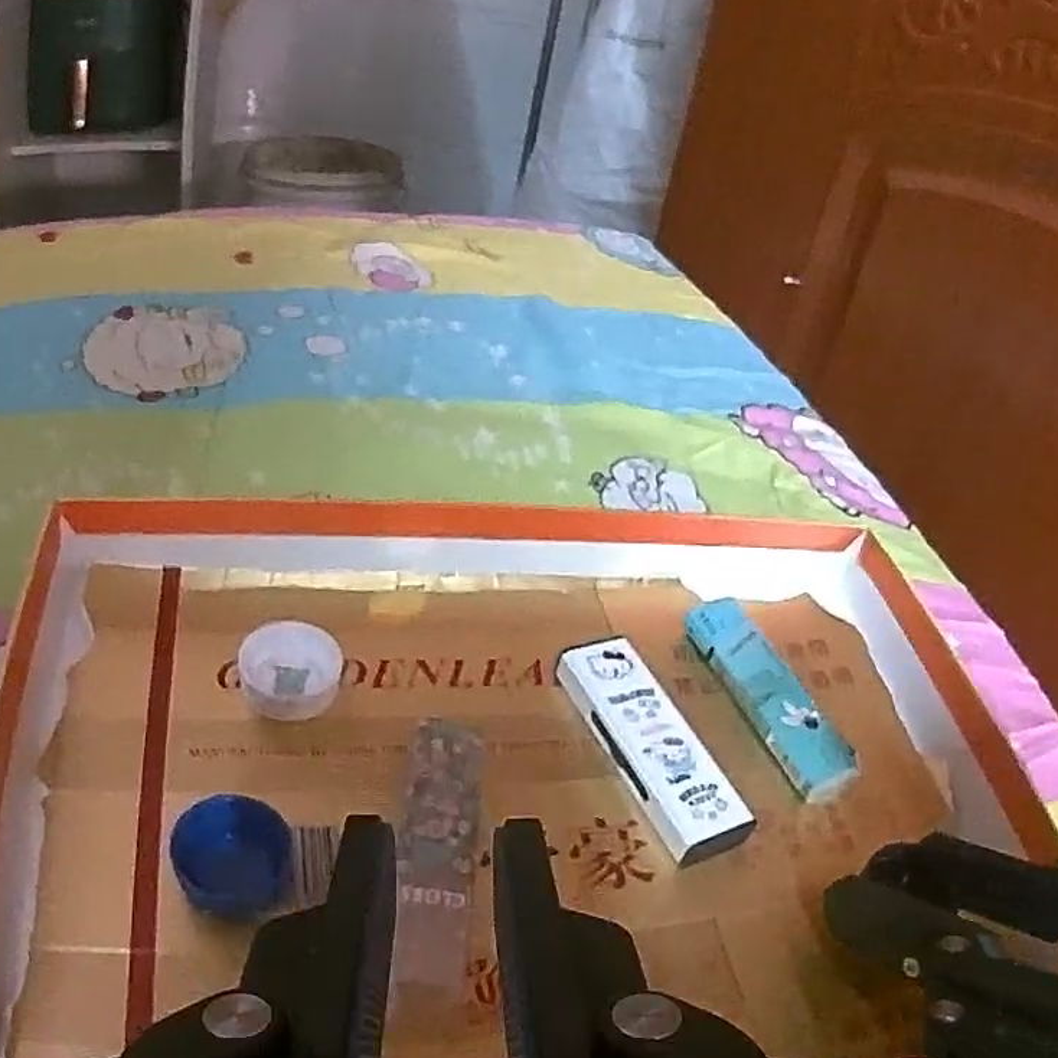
### If the blue cap @ (232, 852) gets towed away from the middle of the image, which side goes last, right or left?
right

### Would you need to subtract from the teal box @ (773, 696)'s x-coordinate to reach the centre's x?
yes

